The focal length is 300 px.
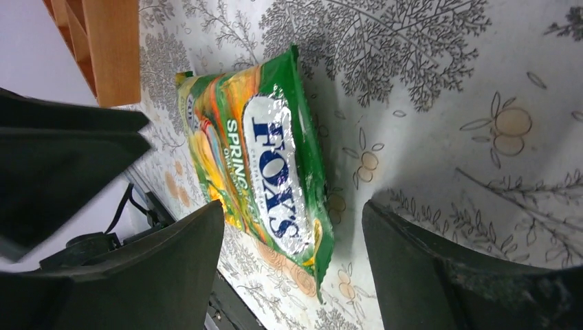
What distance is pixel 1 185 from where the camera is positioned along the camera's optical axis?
0.14 metres

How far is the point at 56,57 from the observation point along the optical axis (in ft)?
1.62

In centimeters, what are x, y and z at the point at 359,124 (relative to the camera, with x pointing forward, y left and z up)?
(14.3, -3.1, 2.1)

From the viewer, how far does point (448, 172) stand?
0.12 m

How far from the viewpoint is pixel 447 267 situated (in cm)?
6.6

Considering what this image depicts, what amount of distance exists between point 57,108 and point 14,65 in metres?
0.41

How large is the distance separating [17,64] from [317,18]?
1.838 ft

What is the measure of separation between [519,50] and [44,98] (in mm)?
657

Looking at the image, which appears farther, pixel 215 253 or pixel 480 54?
pixel 215 253

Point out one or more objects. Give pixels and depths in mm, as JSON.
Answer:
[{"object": "bag", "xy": [265, 166], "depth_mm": 170}]

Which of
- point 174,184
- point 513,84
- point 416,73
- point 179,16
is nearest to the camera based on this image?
point 513,84

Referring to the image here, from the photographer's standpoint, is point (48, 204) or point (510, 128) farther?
point (48, 204)

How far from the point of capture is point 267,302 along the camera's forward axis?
0.924 feet

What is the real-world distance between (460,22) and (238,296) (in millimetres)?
327

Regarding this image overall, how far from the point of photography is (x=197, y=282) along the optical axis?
107mm

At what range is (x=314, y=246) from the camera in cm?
17.6

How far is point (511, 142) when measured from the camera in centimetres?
10.0

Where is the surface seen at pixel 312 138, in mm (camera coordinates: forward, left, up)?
(144, -9, 15)
